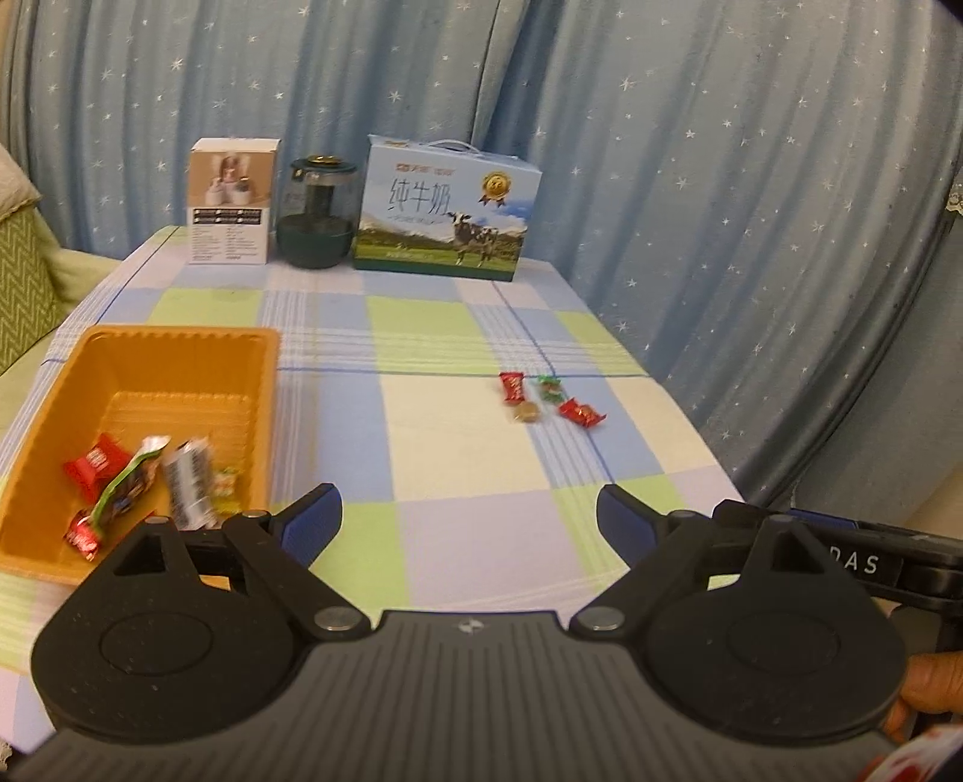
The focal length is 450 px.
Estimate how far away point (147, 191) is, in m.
0.881
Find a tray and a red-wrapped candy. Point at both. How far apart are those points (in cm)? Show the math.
Tray: at (132, 384), depth ≈ 35.9 cm
Red-wrapped candy: at (573, 411), depth ≈ 49.7 cm
Offset across the image ≈ 45.7 cm
Depth offset = 49.7 - 35.9 = 13.8 cm
Distance = √(offset across the image² + depth offset²) = √(45.7² + 13.8²) = 47.7 cm
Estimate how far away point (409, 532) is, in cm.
33.9
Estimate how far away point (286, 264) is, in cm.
64.9
